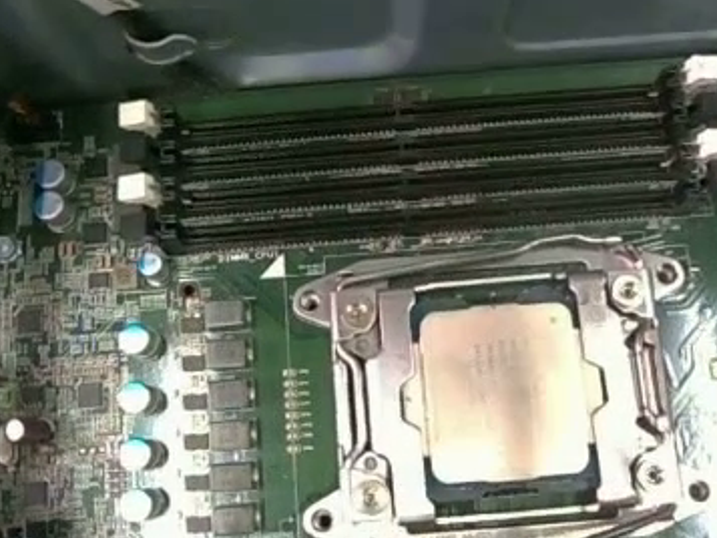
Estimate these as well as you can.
<question>Give me the range from the camera to the spot at column 659, row 294.</question>
<answer>Along the camera's viewing axis, the spot at column 659, row 294 is 20.8cm out.</answer>
<question>The spot at column 356, row 261: more than 36cm from the lens or not? True or false?</question>
<answer>false</answer>
<question>Tell me how far into the scene the spot at column 430, row 207 sits, measured from the camera.</question>
<answer>In this image, the depth of the spot at column 430, row 207 is roughly 21.5cm.</answer>
<question>what depth is the spot at column 278, row 510 at</question>
<answer>The spot at column 278, row 510 sits 20.0cm from the camera.</answer>
<question>Tell me how far it is between the spot at column 282, row 352 and the spot at column 217, row 316.</question>
<answer>In the real scene, the spot at column 282, row 352 and the spot at column 217, row 316 are separated by 1.9cm, point to point.</answer>
<question>How far does the camera sit from the spot at column 217, row 316?</question>
<answer>Seen from the camera, the spot at column 217, row 316 lies at a depth of 20.8cm.</answer>
<question>What depth does the camera see the spot at column 282, row 352 at?</question>
<answer>The distance between the camera and the spot at column 282, row 352 comes out to 21.0cm.</answer>
